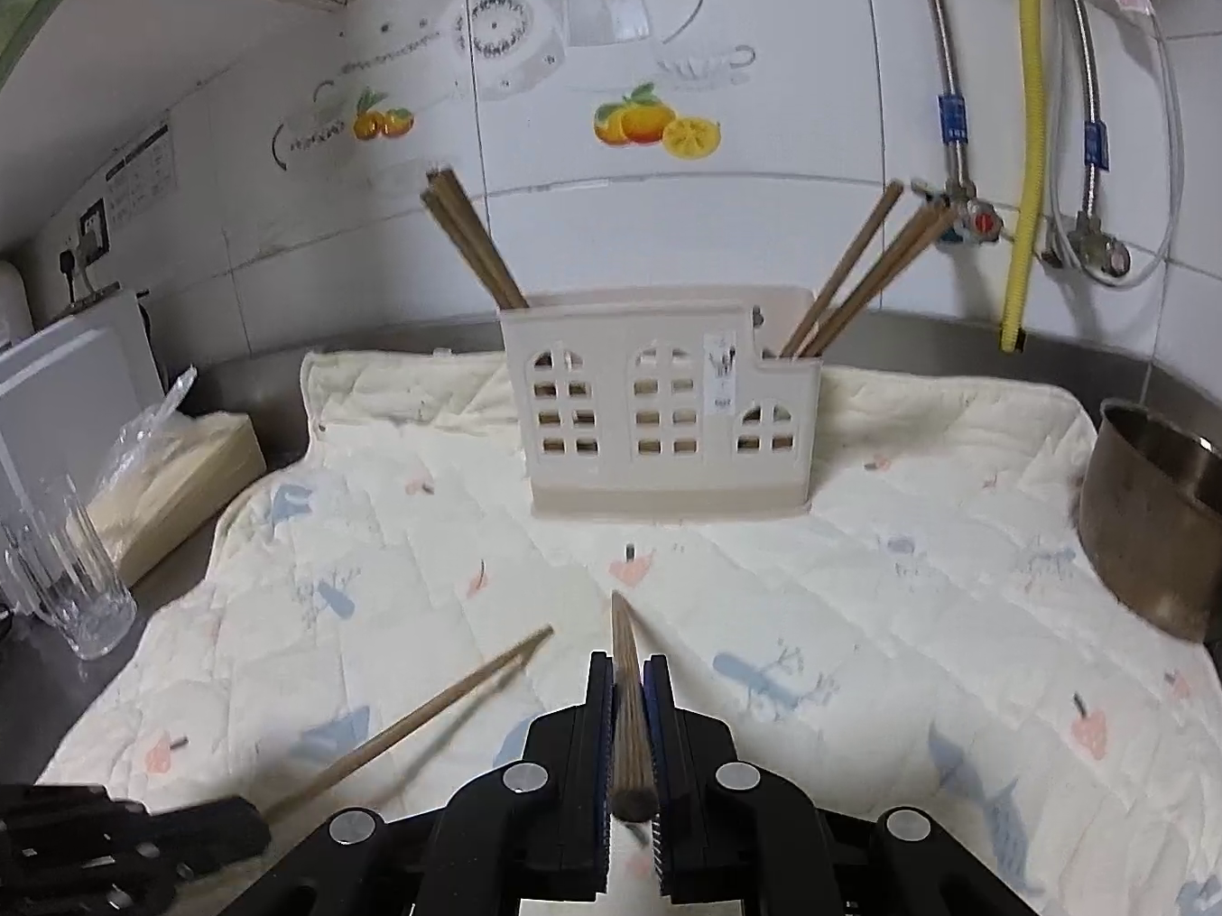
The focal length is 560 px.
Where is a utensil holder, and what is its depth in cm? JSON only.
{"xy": [654, 404], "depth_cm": 32.6}
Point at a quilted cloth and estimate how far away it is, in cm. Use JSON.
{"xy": [925, 641], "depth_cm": 25.5}
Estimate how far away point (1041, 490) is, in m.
0.362
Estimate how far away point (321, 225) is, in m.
0.431
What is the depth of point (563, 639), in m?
0.284
